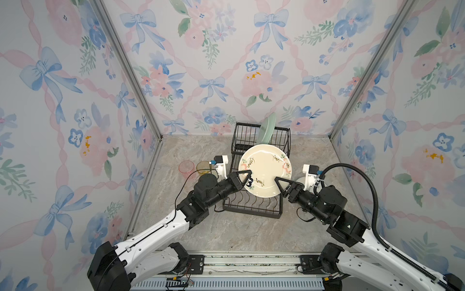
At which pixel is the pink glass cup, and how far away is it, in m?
(184, 166), 0.966 m
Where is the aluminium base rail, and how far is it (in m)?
(282, 271), 0.739 m
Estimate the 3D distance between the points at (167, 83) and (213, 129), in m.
0.40
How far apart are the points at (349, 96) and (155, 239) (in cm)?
117.0
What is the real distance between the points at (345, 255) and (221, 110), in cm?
92.2
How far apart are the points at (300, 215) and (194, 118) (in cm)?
82.9
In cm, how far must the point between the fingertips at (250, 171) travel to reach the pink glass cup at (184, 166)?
42.9
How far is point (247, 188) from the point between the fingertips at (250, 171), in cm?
6.8
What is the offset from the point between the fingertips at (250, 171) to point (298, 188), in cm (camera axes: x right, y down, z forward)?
14.9, 4.6, -10.4
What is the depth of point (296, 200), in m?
0.61
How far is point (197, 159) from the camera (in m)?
1.11
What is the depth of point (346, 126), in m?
1.13
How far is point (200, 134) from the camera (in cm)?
125.8
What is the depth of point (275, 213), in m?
0.89
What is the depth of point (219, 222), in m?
0.87
